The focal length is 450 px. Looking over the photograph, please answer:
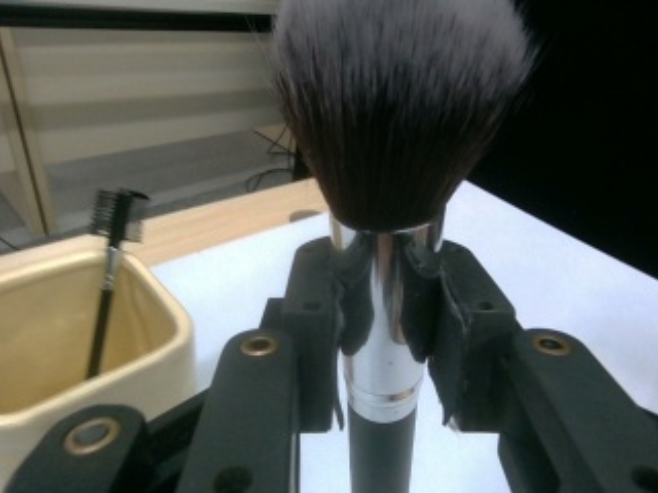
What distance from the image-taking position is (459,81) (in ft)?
0.226

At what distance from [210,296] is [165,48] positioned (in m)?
1.267

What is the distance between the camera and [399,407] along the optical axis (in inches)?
4.05

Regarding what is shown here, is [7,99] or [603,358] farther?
[7,99]

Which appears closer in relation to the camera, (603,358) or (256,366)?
(256,366)

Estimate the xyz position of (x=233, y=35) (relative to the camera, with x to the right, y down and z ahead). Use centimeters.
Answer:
(-32.1, -71.0, 150.3)

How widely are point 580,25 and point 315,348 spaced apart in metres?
1.090

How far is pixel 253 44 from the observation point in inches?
61.80

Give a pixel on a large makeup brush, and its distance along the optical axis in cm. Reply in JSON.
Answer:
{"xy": [385, 309], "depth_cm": 8.8}

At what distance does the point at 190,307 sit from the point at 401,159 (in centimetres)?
30.7

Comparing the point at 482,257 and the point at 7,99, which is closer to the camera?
the point at 482,257

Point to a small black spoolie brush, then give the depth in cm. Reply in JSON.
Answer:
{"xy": [112, 268], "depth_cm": 21.8}

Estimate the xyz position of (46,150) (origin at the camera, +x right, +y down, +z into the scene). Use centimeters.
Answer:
(-81.3, -27.5, 129.2)

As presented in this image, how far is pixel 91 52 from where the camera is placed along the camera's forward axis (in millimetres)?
1239

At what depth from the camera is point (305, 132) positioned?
0.077m

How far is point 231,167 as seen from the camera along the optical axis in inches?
78.13

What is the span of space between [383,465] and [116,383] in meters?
0.104

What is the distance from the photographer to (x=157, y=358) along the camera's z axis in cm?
17.4

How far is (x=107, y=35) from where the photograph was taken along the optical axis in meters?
1.248
